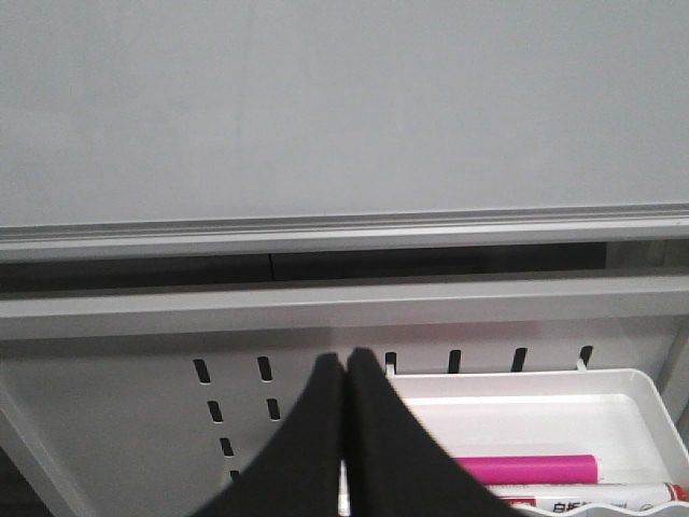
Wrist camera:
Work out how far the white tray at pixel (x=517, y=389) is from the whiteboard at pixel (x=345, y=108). 20.7 centimeters
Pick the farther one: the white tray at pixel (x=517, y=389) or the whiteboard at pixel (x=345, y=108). The white tray
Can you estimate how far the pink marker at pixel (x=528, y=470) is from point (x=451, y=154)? 17.5 centimeters
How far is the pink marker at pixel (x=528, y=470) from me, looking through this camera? 28.5 centimeters
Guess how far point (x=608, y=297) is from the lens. 27.9 centimeters
